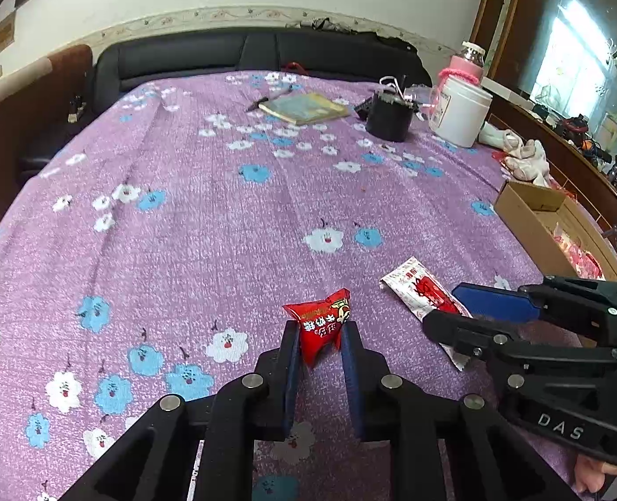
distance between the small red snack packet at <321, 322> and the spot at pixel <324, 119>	30 cm
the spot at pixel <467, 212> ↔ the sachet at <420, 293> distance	14 cm
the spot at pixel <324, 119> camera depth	33 cm
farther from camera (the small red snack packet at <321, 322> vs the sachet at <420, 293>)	the sachet
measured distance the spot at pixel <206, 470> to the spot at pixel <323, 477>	7 cm
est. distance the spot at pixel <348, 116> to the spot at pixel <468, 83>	25 cm
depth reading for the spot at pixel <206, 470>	4 cm
